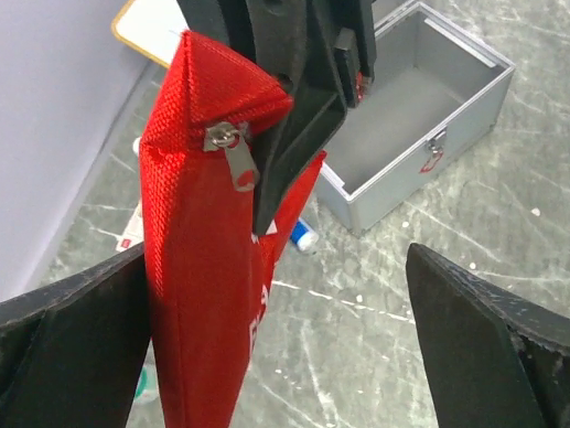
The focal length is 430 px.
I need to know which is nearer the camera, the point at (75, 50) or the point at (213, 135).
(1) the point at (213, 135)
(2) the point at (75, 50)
1

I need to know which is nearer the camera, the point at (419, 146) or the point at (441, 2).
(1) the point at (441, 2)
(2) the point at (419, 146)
2

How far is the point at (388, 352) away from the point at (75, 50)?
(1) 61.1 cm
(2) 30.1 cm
1

